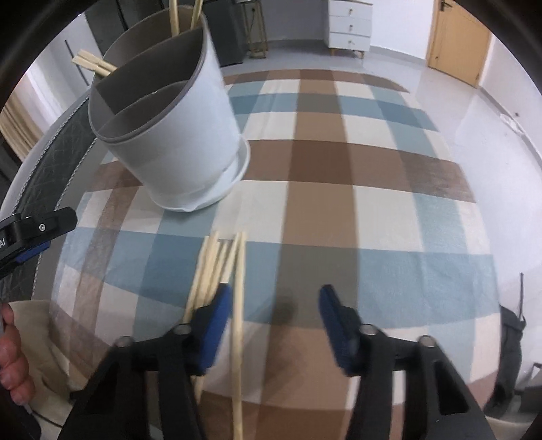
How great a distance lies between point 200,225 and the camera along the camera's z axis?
0.183 m

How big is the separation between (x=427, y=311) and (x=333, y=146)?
189mm

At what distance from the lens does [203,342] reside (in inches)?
2.77

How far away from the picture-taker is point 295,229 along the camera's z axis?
0.563 ft

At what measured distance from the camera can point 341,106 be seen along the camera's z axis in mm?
248

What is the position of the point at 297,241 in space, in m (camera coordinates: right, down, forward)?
(0.017, 0.005, 0.167)

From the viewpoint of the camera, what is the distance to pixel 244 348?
135 millimetres

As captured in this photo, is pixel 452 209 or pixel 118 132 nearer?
pixel 118 132

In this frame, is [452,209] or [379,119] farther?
[379,119]

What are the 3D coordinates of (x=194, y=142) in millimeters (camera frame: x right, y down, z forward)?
(-57, -65, 128)

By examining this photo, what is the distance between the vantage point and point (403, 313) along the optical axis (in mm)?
131

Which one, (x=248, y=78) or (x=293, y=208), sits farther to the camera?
(x=248, y=78)

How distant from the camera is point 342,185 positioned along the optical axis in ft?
0.611

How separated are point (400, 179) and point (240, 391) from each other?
24.0cm

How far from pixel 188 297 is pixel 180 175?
3.78 inches

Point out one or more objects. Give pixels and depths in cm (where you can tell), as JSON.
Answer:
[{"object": "wooden door", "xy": [457, 44]}, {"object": "holder", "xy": [175, 141], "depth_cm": 11.6}]

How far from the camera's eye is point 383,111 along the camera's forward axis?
238 millimetres

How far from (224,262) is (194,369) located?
0.106m
